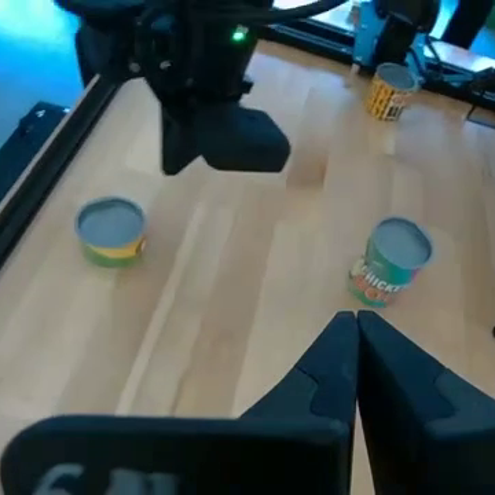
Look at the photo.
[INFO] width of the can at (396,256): 58 mm
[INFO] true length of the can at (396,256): 100 mm
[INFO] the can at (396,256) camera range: 437 mm
